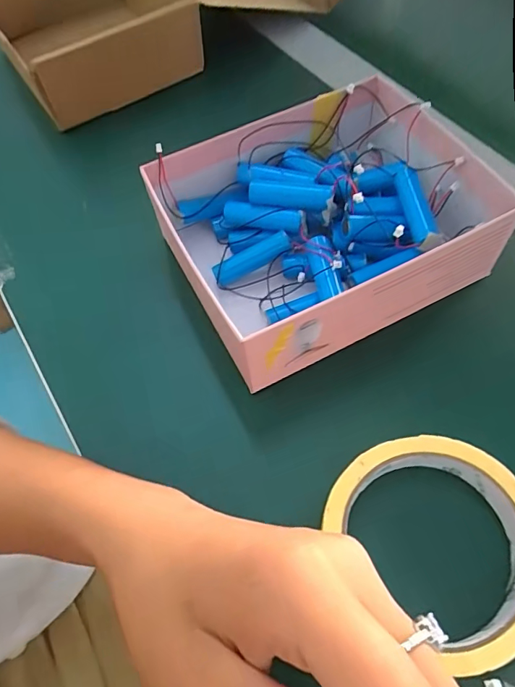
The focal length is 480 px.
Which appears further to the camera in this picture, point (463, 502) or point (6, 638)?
point (6, 638)

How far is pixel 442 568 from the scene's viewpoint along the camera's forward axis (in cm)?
23.2

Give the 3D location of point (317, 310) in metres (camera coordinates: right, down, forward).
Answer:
(0.028, -0.015, 0.220)

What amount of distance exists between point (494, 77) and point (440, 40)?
7.7cm

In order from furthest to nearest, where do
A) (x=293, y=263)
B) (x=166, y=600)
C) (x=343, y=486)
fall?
(x=293, y=263) → (x=343, y=486) → (x=166, y=600)

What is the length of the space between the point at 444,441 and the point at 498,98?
48.6cm

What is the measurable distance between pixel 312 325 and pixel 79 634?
285 mm

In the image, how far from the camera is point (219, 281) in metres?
0.290

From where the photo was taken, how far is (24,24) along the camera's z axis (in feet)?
1.534

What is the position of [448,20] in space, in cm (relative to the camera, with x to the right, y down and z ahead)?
(19.4, -32.9, 48.7)

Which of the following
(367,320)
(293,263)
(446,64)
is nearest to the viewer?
(367,320)

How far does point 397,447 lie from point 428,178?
0.520 feet

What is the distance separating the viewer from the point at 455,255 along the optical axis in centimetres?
24.1

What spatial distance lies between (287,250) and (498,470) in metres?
0.162

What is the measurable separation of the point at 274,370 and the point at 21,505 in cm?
12.8

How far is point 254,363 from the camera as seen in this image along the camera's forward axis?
0.770 feet

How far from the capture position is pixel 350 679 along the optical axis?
100 mm

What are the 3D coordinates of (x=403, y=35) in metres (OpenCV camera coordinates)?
(0.151, -0.317, 0.493)

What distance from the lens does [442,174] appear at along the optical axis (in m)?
0.273

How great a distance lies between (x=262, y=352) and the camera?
22.9 cm

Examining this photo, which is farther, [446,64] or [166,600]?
[446,64]

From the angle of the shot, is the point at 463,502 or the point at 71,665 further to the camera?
the point at 71,665

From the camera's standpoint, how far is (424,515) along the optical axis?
23.6 cm
